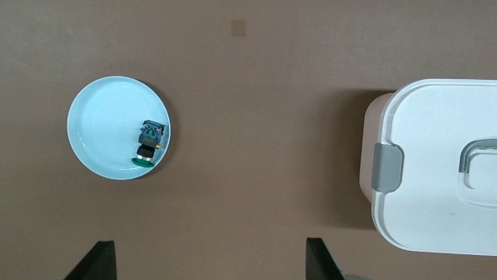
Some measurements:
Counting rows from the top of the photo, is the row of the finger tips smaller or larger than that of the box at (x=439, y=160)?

larger

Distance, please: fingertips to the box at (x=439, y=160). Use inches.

15.3

